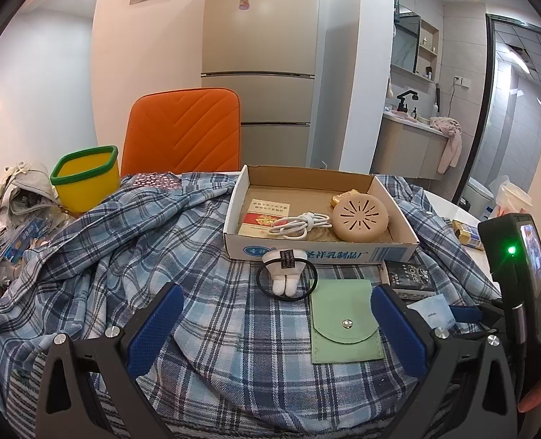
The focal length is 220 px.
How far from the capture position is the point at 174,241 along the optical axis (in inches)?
10.23

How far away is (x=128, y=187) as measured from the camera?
1.083 ft

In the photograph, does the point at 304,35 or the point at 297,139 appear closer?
the point at 304,35

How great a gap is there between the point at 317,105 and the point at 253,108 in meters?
0.734

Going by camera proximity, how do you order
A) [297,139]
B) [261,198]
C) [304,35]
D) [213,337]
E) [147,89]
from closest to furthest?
[213,337], [261,198], [304,35], [297,139], [147,89]

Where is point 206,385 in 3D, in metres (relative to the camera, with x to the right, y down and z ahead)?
(-0.050, 0.128, 0.131)

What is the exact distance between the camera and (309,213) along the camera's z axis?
0.303 m

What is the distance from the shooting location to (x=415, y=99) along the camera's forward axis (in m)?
1.221

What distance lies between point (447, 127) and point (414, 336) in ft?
6.008

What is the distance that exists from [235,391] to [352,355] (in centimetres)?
10.5

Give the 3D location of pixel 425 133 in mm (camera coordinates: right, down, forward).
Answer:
(1071, -597, 1177)

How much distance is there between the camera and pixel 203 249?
26.3 cm

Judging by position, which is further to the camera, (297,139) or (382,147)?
(382,147)

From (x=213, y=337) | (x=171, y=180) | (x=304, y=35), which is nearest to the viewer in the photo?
(x=213, y=337)

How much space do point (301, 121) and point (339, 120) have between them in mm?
348

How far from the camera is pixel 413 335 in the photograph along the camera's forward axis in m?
0.061

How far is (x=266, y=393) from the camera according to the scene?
0.135m

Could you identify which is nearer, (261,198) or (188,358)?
(188,358)

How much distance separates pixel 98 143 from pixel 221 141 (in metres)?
1.469

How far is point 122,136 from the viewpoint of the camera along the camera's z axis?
1.272 metres

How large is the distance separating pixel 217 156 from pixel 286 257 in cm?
35.9

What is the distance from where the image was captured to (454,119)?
1.183 metres

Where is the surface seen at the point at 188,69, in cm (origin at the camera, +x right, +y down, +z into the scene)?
(-53.4, -96.9, 111.8)
